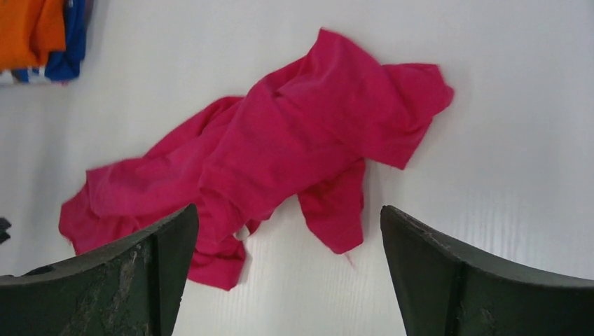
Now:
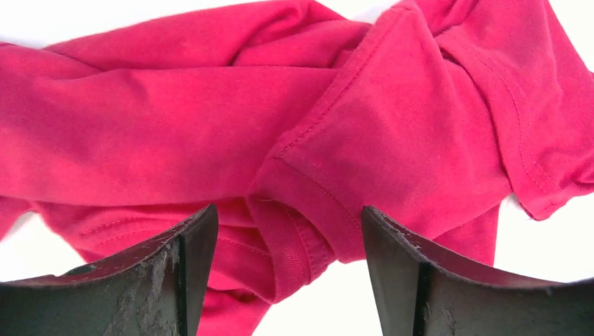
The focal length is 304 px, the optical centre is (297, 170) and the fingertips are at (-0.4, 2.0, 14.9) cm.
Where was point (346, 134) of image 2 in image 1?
[222, 152]
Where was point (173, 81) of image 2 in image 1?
[177, 152]
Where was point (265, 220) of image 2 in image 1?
[209, 203]
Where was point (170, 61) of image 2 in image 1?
[177, 144]
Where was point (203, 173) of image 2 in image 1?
[186, 186]
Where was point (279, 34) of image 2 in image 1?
[216, 116]
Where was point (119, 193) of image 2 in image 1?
[156, 203]
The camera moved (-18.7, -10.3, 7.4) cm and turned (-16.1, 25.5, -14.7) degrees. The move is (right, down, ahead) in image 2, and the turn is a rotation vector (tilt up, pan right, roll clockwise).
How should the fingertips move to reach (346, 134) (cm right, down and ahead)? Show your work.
In image 1: (222, 152)
Lens distortion: small
Corrected for the turn = (222, 152) rotated by (16.1, -25.5, 14.7) degrees = (58, -3)
Parallax in x = 58 - 346 = -288 px
Pixels from centre = 58 - 297 = -239 px
Depth = (focal length · move right - pixels from centre · move ahead) / parallax = (304 · (-18.7) - (-239) · 7.4) / (-288) = (-5684.8 - (-1768.6)) / (-288) = -3916.2 / (-288) = 13.6 cm
Right of the camera = (x - centre x) · depth / focal length = (346 - 297) · 13.6 / 304 = 2.2 cm
Down from the camera = (y - centre y) · depth / focal length = (134 - 170) · 13.6 / 304 = -1.6 cm
From the fingertips = (right, down, depth) - fingertips = (2.2, -1.6, 13.6) - (-0.4, 2.0, 14.9) = (2.6, -3.6, -1.3) cm
Between the fingers? no
